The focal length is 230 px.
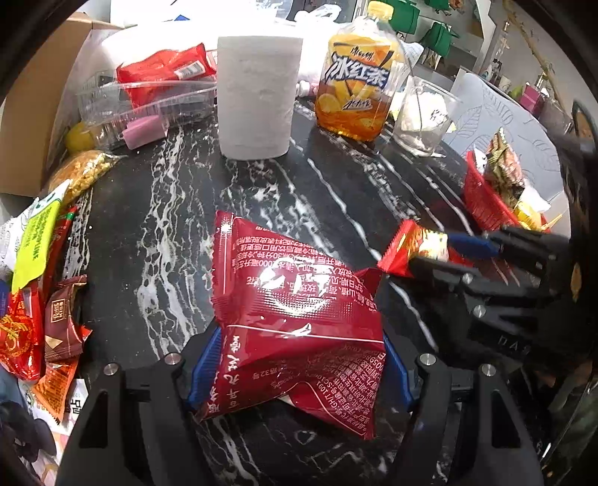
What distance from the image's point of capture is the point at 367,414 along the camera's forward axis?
0.264ft

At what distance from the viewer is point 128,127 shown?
18.3 centimetres

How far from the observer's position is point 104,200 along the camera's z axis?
16.3 centimetres

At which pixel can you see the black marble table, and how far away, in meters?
[179,232], 0.157 meters

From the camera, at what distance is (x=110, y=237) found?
144 mm

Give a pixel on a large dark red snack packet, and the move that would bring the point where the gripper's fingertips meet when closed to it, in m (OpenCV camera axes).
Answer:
[295,322], offset (-0.001, -0.011, -0.052)

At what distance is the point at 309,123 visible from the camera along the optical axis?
284 mm

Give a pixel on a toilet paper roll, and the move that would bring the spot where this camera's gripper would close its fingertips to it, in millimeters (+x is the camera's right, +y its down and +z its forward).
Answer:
(258, 97), offset (-33, -166, 30)

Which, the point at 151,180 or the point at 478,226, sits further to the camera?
the point at 478,226

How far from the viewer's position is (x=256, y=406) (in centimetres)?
10.3

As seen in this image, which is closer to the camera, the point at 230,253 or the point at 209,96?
the point at 230,253

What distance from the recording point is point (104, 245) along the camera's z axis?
0.14m

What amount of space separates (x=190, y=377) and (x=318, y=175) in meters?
0.20

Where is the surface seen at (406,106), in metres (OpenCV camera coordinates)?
(0.151, -0.205, 0.247)

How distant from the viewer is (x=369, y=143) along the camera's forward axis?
0.902 ft

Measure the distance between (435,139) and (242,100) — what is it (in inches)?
10.62

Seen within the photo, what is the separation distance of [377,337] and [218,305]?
68 mm

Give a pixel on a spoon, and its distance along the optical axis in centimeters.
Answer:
(422,116), 24.1 centimeters

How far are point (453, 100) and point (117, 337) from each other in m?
0.44

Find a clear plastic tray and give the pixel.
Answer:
(142, 105)

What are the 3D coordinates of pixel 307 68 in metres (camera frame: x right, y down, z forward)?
(0.016, -0.338, 0.322)

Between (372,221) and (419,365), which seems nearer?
(419,365)

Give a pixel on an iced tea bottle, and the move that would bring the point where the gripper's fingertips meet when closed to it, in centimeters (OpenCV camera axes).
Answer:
[355,79], offset (6.7, -23.6, 7.3)
